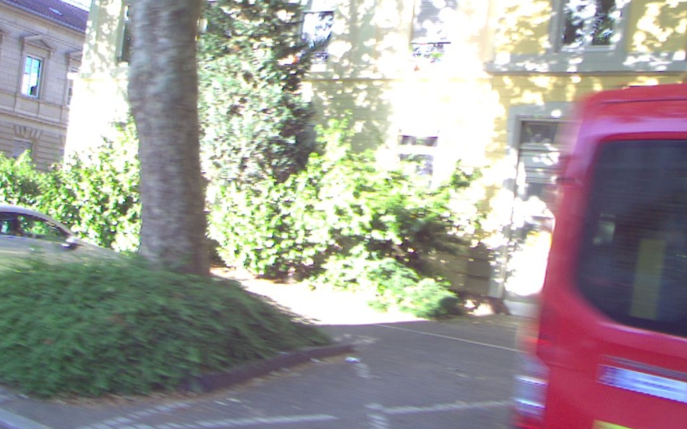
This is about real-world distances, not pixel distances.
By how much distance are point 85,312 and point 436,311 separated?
8.24 metres

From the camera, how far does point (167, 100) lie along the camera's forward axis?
725cm

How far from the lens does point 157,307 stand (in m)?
6.37

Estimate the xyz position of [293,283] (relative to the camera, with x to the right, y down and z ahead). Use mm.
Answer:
(-1134, 1498, 15404)

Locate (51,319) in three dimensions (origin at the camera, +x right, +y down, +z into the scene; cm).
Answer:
(-261, 90, 596)

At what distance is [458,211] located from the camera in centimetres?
1686

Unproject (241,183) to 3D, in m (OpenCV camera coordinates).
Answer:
(-2.28, -0.67, 15.23)

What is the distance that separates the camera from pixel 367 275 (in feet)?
47.3

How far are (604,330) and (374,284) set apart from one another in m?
11.1

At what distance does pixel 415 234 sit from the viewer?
14.0 meters

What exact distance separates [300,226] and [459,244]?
3.95m

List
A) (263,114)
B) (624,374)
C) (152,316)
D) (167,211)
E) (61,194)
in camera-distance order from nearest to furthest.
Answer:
(624,374), (152,316), (167,211), (263,114), (61,194)

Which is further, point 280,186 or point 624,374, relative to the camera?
point 280,186

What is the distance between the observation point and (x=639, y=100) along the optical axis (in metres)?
3.28

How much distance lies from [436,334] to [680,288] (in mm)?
8522

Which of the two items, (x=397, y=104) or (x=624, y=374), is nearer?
(x=624, y=374)

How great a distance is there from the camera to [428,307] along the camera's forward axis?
13.4 meters

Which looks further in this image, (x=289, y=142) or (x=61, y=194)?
(x=61, y=194)

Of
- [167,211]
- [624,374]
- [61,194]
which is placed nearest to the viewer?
[624,374]

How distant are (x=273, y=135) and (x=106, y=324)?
29.4 ft

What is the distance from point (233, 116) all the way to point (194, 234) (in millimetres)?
10078

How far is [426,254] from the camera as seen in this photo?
14.0 meters

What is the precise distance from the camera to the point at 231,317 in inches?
275
